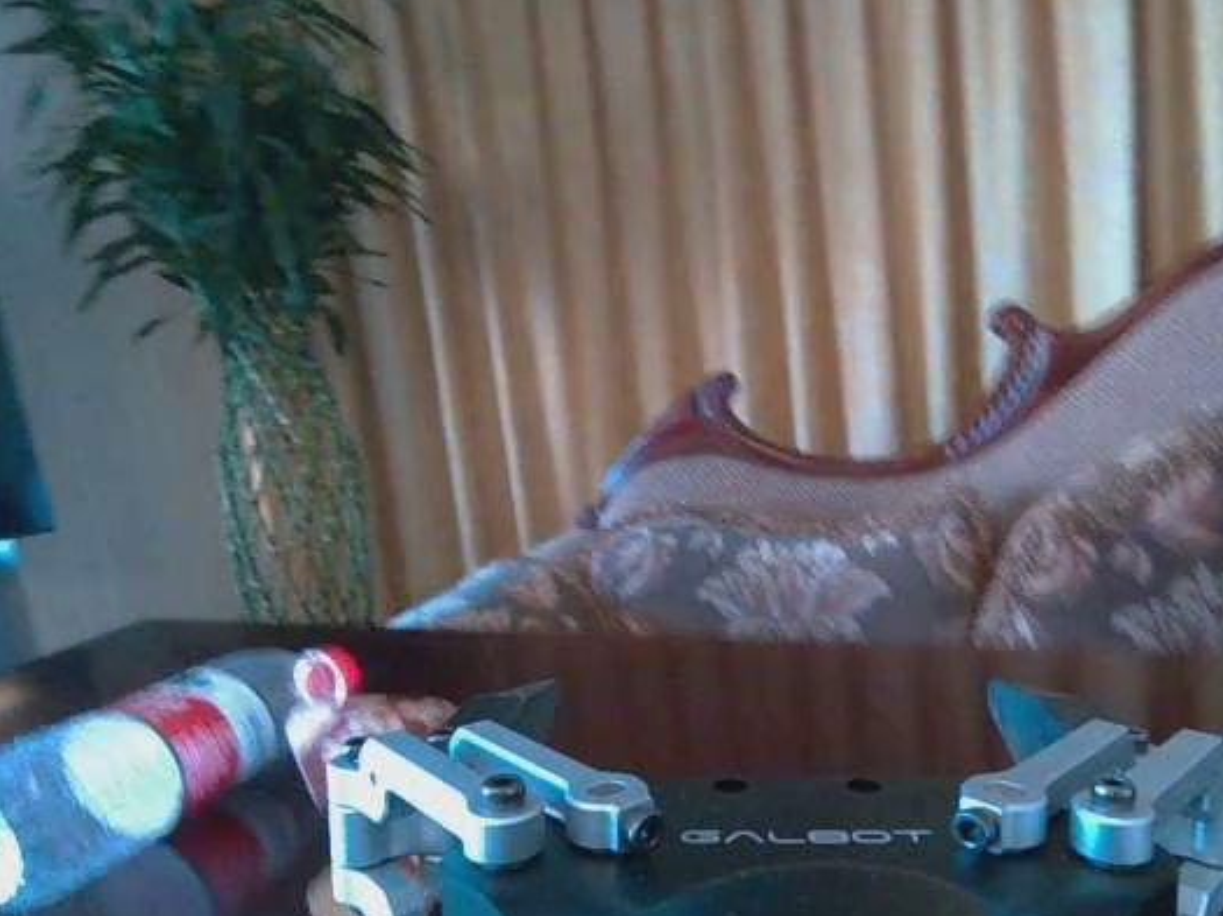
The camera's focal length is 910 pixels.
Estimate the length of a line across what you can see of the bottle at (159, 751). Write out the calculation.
True size: about 6.1 cm
Edges: (130, 694), (189, 811)
Size in pixels = sqrt((189 - 130)^2 + (811 - 694)^2) = 131 px
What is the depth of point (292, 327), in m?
2.015
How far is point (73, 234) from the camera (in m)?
1.885
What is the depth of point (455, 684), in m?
0.554
